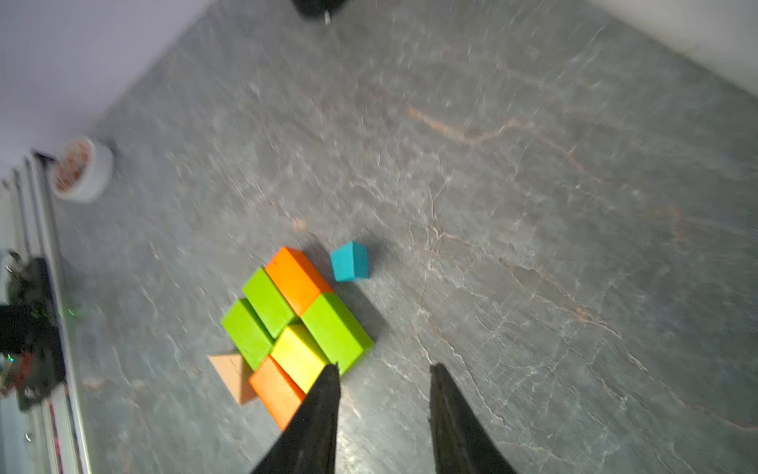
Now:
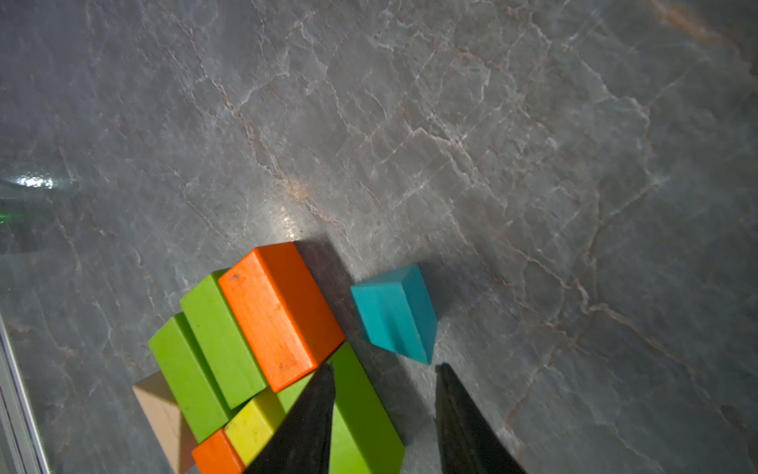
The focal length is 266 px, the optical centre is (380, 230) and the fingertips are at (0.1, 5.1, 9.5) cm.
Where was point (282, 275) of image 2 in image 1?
[298, 259]
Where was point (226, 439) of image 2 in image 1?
[271, 359]
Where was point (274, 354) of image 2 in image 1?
[297, 295]
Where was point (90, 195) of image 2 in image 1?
[170, 265]
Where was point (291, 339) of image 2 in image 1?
[305, 283]
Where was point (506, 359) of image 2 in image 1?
[413, 272]
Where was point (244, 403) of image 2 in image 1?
[281, 330]
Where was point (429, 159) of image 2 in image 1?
[362, 195]
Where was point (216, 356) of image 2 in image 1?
[264, 310]
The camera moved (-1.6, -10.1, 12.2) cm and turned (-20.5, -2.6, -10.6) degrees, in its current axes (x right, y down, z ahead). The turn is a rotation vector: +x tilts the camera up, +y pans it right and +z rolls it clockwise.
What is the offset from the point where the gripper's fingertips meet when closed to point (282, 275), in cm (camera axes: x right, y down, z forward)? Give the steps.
Match in image 1: (298, 259)
Lens distortion: small
Corrected for the turn = (298, 259) rotated by (20.5, 2.6, 10.6) degrees = (313, 148)
Parallax in y = 148 - 275 = -127 px
Pixels from centre = 148 - 230 = -82 px
Depth = (focal length * move down - pixels from centre * move ahead) / parallax = (266 * (-10.1) - (-82) * 12.2) / (-127) = (-2686.6 - (-1000.4)) / (-127) = -1686.2 / (-127) = 13.3 cm
Right of the camera = (x - centre x) * depth / focal length = (282 - 380) * 13.3 / 266 = -4.9 cm
Down from the camera = (y - centre y) * depth / focal length = (275 - 230) * 13.3 / 266 = 2.2 cm
Offset = (right, down, depth) - fingertips = (-4.9, 2.2, 13.3) - (0.1, 5.1, 9.5) = (-5.0, -2.9, 3.8) cm
Would the fingertips close on that exact spot? no
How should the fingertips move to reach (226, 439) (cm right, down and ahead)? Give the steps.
Match in image 1: (271, 359)
Lens distortion: small
Corrected for the turn = (271, 359) rotated by (20.5, 2.6, 10.6) degrees = (282, 236)
Parallax in y = 236 - 439 = -203 px
Pixels from centre = 236 - 230 = 6 px
Depth = (focal length * move down - pixels from centre * move ahead) / parallax = (266 * (-10.1) - 6 * 12.2) / (-203) = (-2686.6 - 73.2) / (-203) = -2759.8 / (-203) = 13.6 cm
Right of the camera: about -7.9 cm
Down from the camera: about 10.0 cm
Offset = (right, down, depth) - fingertips = (-7.9, 10.0, 13.6) - (0.1, 5.1, 9.5) = (-8.0, 4.9, 4.1) cm
Would the fingertips close on that exact spot? no
